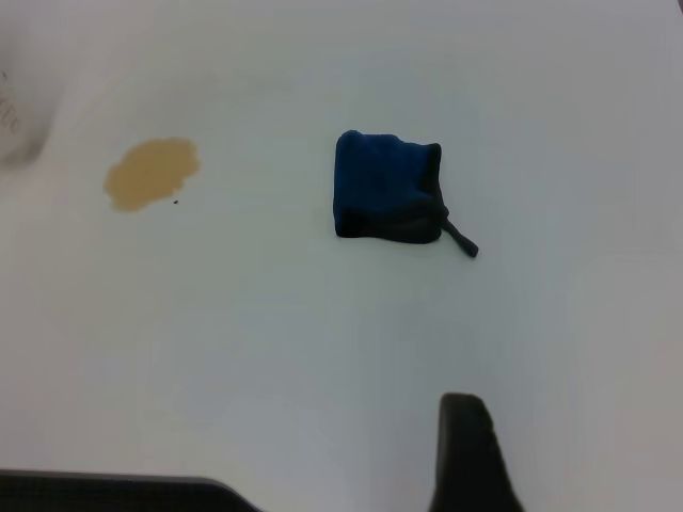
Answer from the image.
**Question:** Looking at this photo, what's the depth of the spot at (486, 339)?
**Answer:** Close to 20.2 inches.

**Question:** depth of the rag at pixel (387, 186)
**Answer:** Roughly 22.8 inches.

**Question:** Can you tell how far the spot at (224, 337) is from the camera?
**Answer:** Maybe 20.5 inches.

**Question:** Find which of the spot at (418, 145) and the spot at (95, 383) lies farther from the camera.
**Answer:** I think the spot at (418, 145).

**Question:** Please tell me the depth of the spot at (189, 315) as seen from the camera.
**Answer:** Depth: 21.0 inches.

